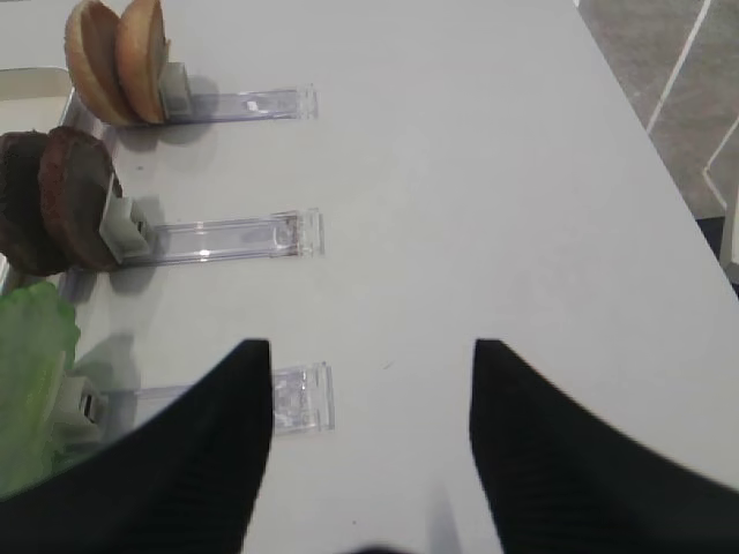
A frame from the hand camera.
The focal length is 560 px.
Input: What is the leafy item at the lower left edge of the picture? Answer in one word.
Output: Lettuce
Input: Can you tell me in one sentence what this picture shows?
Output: A dark two-fingered gripper hovers over a white table, with toy-like burger ingredients such as buns, brown patties and lettuce standing along the left side by clear plastic strips.
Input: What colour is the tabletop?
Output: White or very light grey
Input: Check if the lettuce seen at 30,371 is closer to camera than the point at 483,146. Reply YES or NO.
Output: YES
